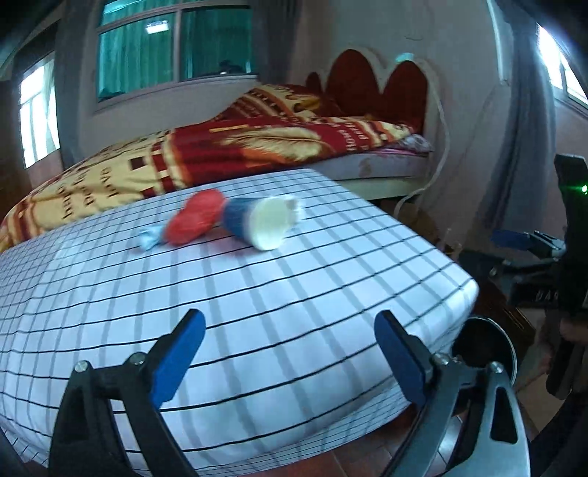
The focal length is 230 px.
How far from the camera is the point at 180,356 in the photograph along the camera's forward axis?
0.082 m

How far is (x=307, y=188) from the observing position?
19.00 inches

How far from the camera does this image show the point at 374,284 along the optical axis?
0.793 feet

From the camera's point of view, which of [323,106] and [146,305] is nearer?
[146,305]

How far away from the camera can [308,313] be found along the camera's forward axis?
21.5 centimetres

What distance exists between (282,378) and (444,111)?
3.967 feet

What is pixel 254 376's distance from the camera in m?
0.161

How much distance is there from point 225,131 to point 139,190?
1.205ft

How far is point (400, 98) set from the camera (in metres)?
0.879

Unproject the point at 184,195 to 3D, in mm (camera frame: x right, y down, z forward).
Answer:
(-244, -130, 483)

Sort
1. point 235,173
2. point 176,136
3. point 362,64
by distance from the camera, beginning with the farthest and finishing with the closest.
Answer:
point 362,64, point 176,136, point 235,173

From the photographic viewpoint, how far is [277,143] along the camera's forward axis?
600 mm

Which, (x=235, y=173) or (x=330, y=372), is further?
(x=235, y=173)

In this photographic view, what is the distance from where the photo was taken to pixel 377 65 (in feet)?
3.006

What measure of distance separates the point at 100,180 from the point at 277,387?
641 millimetres

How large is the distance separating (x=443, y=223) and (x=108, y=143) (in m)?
2.501

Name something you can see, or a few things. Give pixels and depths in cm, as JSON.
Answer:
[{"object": "small pale blue-white scrap", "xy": [148, 239], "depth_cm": 29.1}]

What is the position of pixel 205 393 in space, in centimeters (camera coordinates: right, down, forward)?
(-6.7, 11.6, 14.6)
